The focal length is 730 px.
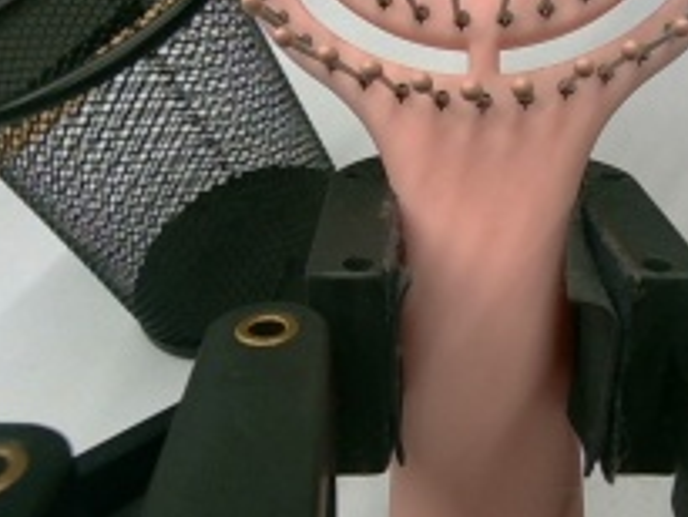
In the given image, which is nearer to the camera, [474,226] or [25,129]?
[474,226]

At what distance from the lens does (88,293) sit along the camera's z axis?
0.28 m

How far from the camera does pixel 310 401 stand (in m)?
0.07

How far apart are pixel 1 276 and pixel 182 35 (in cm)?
18.6

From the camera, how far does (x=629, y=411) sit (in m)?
0.07

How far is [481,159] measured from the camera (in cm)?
9.1

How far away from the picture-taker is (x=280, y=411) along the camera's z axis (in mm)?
65

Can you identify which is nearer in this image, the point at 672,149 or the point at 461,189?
the point at 461,189

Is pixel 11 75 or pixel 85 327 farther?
pixel 85 327

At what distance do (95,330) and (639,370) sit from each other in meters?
0.23

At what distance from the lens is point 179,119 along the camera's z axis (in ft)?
0.60

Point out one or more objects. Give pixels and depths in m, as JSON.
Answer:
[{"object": "pink brush", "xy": [491, 263], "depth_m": 0.091}]

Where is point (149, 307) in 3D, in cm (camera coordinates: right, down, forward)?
(-5.8, 1.5, 23.0)

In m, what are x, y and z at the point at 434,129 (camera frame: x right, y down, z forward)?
(0.012, -0.017, 0.093)

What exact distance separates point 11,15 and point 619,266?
206mm

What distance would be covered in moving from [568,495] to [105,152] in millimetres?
141

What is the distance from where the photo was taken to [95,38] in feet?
0.74

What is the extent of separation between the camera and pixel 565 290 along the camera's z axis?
0.09 meters
